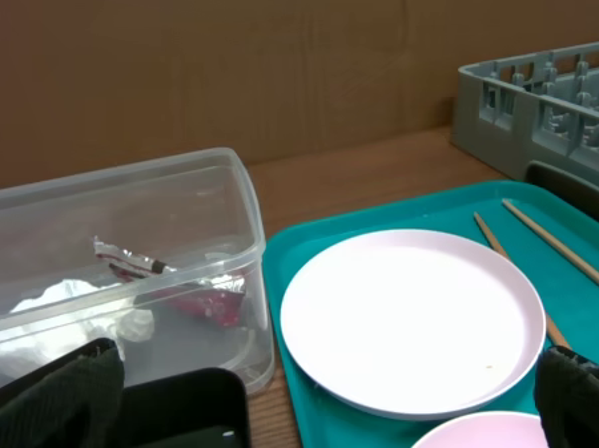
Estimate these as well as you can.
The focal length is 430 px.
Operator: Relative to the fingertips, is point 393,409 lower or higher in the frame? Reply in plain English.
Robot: In the frame, point 393,409 appears lower than the fingertips.
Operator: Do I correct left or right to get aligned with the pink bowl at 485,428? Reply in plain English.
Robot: The side of the gripper that the pink bowl at 485,428 is on is the right.
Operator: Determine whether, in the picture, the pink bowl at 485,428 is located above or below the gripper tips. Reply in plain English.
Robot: The pink bowl at 485,428 appears below the gripper tips in the picture.
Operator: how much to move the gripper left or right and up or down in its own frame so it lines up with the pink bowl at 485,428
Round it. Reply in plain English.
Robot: In the gripper frame, pointing the fingers straight at the pink bowl at 485,428 calls for a shift of 7 centimeters to the right and 11 centimeters down.
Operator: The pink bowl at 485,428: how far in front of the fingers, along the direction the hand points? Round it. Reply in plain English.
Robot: Moving straight along its axis, the tool tip reaches the level of the pink bowl at 485,428 after 7 centimeters.
